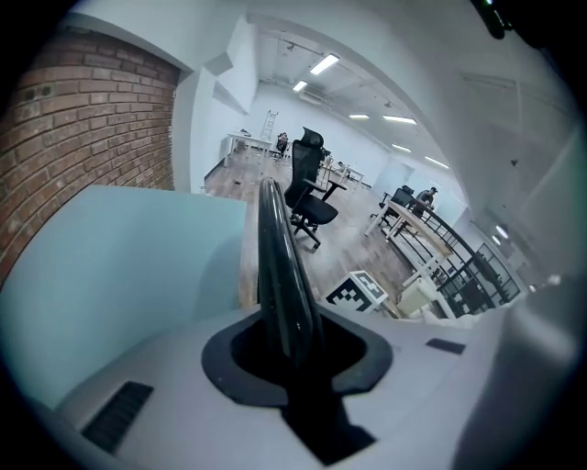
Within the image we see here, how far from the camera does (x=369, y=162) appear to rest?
5828 mm

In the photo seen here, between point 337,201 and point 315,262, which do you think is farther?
point 337,201

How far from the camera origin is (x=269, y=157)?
5.197 metres

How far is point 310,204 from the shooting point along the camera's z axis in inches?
58.75

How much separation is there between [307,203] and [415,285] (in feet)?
5.098

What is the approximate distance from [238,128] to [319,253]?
5.088m

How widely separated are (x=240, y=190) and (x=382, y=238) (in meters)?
2.971

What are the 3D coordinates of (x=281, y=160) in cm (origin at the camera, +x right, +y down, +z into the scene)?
(-48.1, -315.6, 541.8)

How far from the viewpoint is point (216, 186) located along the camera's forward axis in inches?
83.39

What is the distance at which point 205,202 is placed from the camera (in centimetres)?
44.2

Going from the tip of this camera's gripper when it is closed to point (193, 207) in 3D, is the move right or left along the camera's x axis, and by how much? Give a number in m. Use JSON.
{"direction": "left", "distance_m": 0.341}

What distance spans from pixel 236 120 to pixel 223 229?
15.553ft

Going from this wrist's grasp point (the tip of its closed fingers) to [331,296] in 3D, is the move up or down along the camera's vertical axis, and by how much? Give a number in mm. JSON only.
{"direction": "down", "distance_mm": 48}

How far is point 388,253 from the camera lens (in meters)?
2.244

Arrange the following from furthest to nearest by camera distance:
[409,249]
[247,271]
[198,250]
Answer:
[409,249] → [247,271] → [198,250]

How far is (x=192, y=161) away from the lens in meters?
1.123

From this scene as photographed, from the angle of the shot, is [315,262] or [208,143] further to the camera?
[208,143]

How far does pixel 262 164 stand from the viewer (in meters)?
3.721

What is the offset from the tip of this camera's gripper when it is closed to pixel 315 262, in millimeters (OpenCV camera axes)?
(245, 252, 1423)

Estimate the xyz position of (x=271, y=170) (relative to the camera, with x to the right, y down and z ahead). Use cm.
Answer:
(-63.0, -189.8, 382.0)

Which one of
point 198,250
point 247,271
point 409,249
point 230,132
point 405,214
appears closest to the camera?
point 198,250

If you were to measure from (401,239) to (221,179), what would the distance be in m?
4.045

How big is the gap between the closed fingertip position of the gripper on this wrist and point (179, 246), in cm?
33.8

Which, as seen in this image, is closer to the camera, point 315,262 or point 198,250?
point 198,250

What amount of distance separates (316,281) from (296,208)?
2.472 ft

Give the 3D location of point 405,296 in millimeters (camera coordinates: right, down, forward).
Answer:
(1357, 732, 1313)

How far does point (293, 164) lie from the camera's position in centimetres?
130.1
